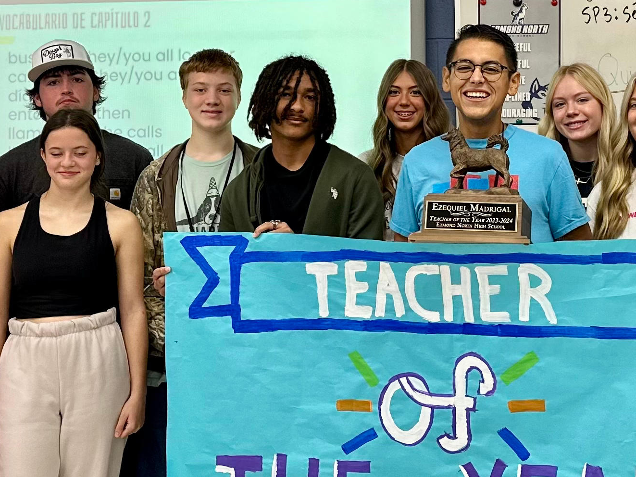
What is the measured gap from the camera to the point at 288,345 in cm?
251

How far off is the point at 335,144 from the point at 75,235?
86 centimetres

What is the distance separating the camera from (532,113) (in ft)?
12.0

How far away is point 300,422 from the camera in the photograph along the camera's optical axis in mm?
2511

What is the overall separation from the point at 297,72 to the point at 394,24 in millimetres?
1097

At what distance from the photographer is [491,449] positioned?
2.39 m

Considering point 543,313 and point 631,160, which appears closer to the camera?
point 543,313

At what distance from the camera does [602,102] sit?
9.83ft

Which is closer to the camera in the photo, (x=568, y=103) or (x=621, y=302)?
(x=621, y=302)

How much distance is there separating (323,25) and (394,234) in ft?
4.43

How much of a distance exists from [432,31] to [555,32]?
42 cm

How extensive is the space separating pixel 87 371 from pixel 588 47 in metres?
1.95

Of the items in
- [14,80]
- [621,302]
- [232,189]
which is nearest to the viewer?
[621,302]

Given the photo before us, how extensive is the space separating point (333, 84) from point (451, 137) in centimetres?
142

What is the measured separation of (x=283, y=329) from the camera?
8.25 ft

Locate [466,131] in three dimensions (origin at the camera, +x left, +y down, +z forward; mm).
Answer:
(-353, -253, 2518)

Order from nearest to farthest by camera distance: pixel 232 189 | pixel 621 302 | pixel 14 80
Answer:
pixel 621 302 → pixel 232 189 → pixel 14 80

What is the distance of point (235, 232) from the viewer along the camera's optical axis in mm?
2696

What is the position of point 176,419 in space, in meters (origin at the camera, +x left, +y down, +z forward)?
(0.33, 0.43, 2.60)

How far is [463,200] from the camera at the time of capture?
7.43 ft

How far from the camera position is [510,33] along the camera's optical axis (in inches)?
143

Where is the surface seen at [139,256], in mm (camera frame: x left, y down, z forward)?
(466, 46, 2891)

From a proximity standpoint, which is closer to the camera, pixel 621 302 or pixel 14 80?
pixel 621 302
